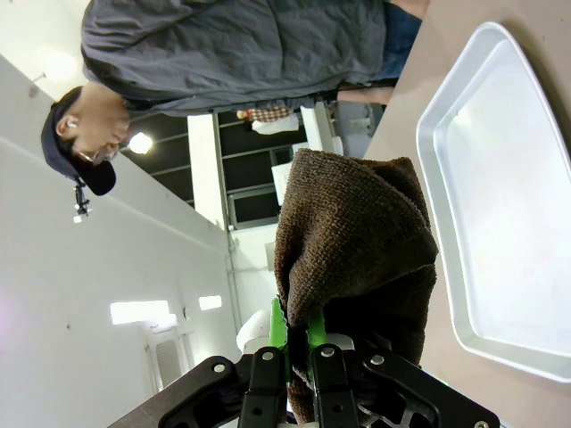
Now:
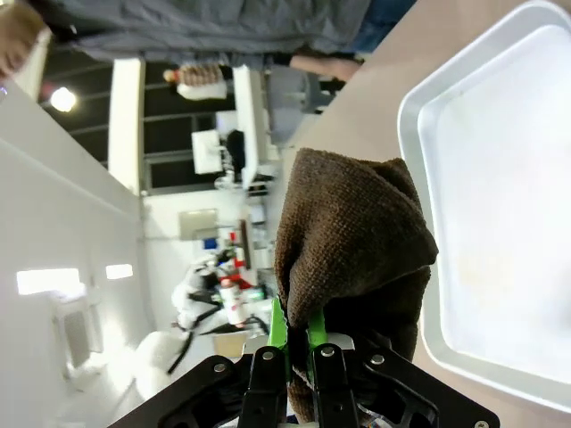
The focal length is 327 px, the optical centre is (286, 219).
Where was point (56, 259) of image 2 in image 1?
[148, 292]
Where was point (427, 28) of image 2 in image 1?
[427, 59]
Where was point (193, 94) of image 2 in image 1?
[266, 129]
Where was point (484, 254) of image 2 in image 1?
[491, 247]
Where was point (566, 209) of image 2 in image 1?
[538, 197]
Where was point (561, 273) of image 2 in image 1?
[544, 254]
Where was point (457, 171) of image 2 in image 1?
[464, 179]
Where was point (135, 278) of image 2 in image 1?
[226, 309]
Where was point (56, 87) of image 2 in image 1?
[133, 133]
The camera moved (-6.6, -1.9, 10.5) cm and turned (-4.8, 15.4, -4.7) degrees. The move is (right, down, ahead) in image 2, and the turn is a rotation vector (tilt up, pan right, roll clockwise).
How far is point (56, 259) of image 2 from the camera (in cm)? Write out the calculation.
Match in image 1: (148, 292)
Lens distortion: too large to triangulate
Depth ≈ 245.5 cm
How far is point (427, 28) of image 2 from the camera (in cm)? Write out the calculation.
Match in image 1: (427, 59)
Lens distortion: too large to triangulate
Depth ≈ 34.9 cm
